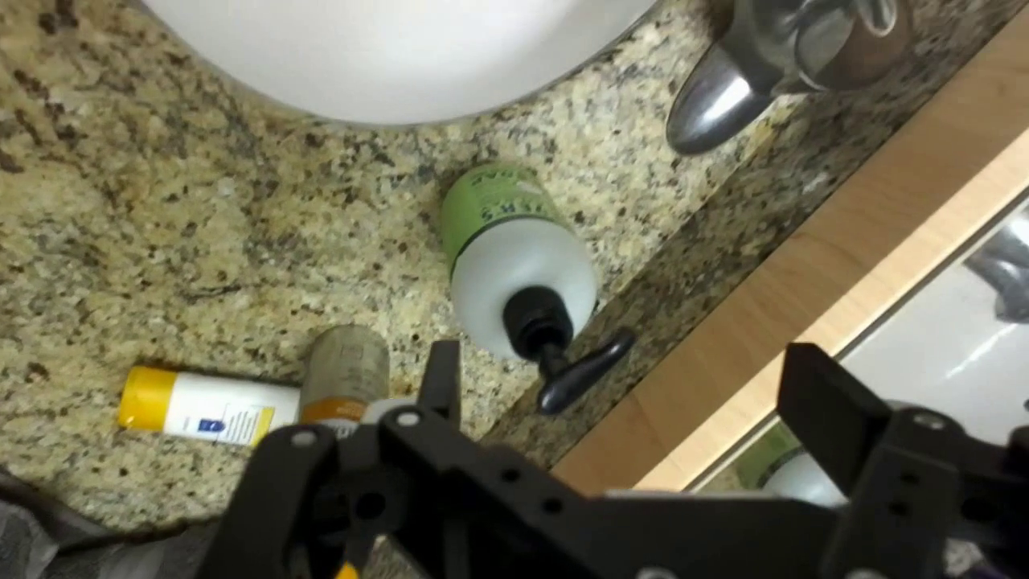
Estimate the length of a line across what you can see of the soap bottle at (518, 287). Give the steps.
Real size ≈ 6.4 cm
Endpoints: (463, 326), (583, 244)
Size in pixels = √((583 - 463)² + (326 - 244)²) = 145 px
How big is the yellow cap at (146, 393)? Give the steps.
Real size ≈ 3.9 cm
Endpoints: (138, 428), (153, 368)
Size in pixels = √((153 - 138)² + (428 - 368)²) = 62 px
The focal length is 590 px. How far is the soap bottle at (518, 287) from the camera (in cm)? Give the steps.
Depth = focal length × real size / size in pixels = 590 × 6.4 / 145 = 26.0 cm
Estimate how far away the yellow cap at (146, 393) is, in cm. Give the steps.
Depth = focal length × real size / size in pixels = 590 × 3.9 / 62 = 37.1 cm
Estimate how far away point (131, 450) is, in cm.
40.4
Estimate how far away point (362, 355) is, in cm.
36.0
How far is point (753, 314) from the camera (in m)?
0.298
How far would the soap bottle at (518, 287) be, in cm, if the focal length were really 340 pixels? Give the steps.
Depth = focal length × real size / size in pixels = 340 × 6.4 / 145 = 15.0 cm
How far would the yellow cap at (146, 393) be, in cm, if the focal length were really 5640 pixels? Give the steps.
Depth = focal length × real size / size in pixels = 5640 × 3.9 / 62 = 354.8 cm
